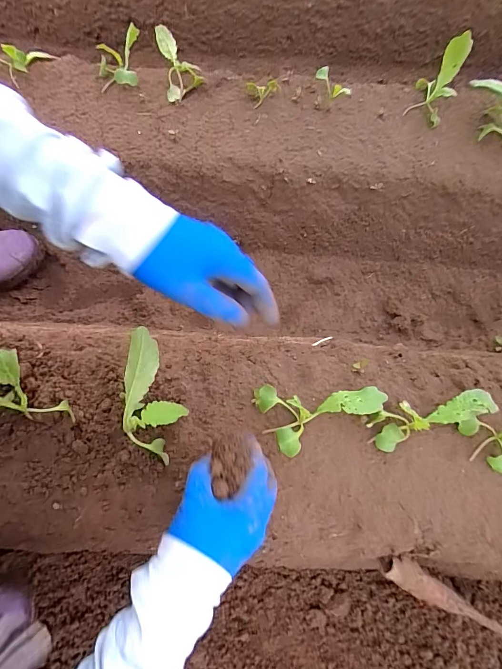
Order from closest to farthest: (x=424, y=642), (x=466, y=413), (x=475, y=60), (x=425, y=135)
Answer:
(x=466, y=413), (x=424, y=642), (x=425, y=135), (x=475, y=60)

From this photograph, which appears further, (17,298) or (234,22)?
(234,22)

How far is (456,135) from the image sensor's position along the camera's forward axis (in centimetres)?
57.0

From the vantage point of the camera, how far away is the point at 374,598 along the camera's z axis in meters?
0.448

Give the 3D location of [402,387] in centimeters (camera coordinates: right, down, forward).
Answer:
(18.6, 6.4, 43.4)

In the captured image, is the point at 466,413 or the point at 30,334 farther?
the point at 30,334

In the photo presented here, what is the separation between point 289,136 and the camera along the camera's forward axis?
1.846ft

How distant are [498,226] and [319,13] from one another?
1.881 ft

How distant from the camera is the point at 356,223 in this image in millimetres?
586

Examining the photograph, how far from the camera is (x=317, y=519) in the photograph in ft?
1.267

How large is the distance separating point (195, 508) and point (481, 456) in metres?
0.329

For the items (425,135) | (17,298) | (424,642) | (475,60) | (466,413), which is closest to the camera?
(466,413)

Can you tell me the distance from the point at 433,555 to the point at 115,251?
45.0cm

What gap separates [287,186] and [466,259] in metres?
0.344

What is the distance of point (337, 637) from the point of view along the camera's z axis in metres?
0.452

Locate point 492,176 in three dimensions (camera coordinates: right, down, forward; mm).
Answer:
(375, -245, 550)

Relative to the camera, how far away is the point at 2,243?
0.595m

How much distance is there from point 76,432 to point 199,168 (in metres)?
0.410

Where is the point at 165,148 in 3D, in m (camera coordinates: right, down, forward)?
(-0.131, -0.288, 0.548)

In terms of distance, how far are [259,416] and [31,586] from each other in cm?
36.9

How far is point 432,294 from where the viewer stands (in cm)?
63.9

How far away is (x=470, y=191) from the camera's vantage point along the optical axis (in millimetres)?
543

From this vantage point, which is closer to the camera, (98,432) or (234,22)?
(98,432)
